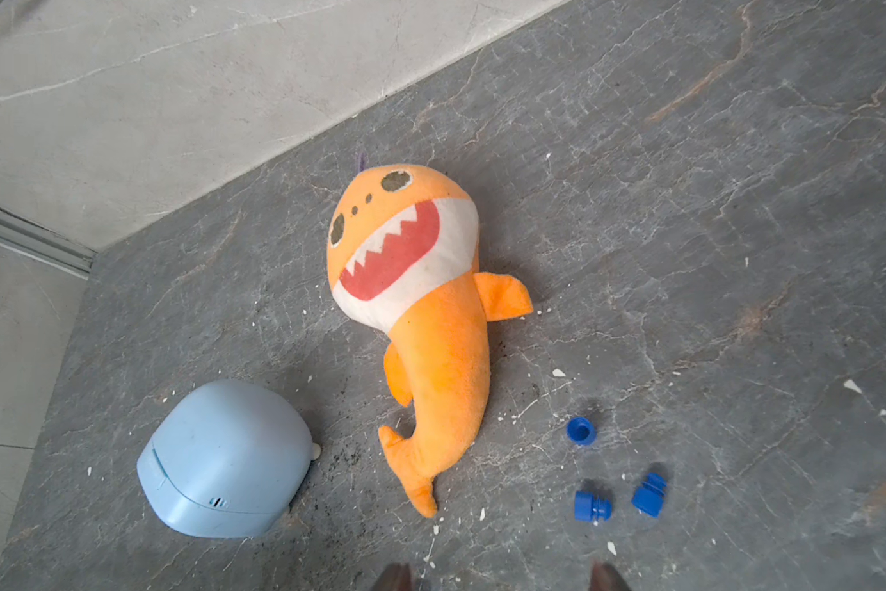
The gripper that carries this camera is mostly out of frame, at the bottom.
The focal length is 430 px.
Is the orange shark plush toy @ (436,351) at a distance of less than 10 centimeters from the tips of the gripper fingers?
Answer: nope
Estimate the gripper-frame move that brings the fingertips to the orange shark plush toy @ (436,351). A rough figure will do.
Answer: 4 centimeters to the left, 4 centimeters down, 17 centimeters forward
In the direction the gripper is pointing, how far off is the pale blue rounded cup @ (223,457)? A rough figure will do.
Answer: 16 centimeters
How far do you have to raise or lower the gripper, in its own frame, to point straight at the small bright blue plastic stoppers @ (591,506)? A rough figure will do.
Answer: 10 centimeters down
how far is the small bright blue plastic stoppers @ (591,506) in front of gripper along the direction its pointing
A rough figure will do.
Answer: 12 centimeters
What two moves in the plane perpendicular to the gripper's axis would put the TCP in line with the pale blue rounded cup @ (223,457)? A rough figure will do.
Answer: 19 centimeters to the left, 11 centimeters down
